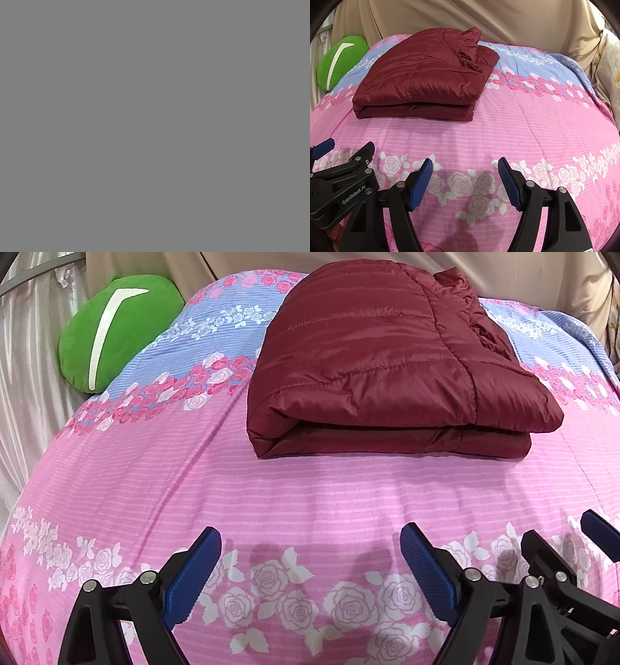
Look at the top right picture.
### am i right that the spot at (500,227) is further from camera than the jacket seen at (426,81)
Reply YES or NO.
NO

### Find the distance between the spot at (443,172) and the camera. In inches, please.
It's 4.8 in away.

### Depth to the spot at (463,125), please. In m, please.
It's 0.169 m away.

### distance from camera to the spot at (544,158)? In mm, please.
Looks like 141 mm.

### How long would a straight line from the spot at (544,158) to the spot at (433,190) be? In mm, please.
Around 150 mm.

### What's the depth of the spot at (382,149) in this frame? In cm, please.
Estimated at 12.8 cm.

